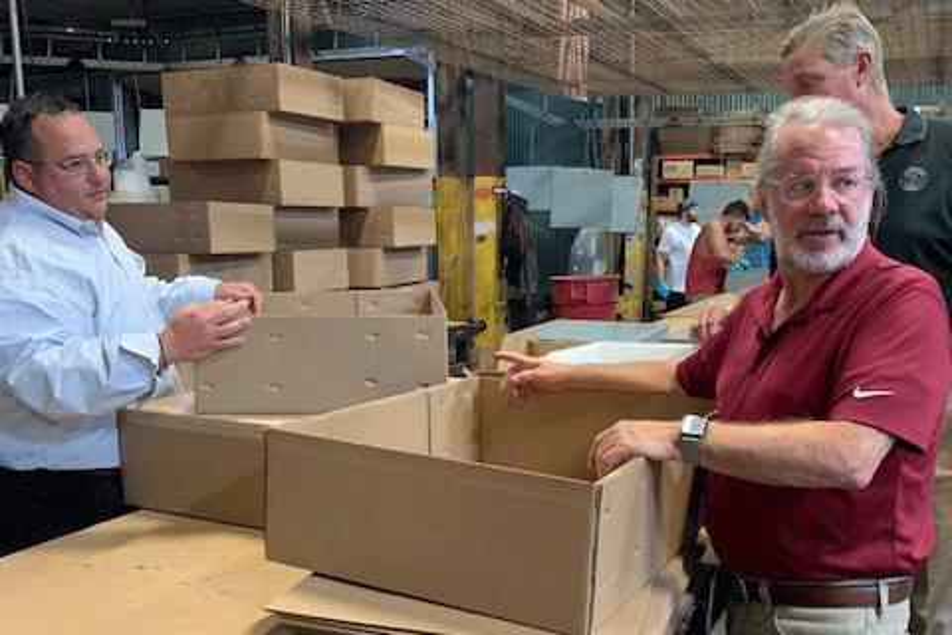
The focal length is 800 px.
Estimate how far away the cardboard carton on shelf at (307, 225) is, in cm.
419.1
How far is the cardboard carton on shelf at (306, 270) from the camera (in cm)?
411.7
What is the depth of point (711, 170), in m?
9.719
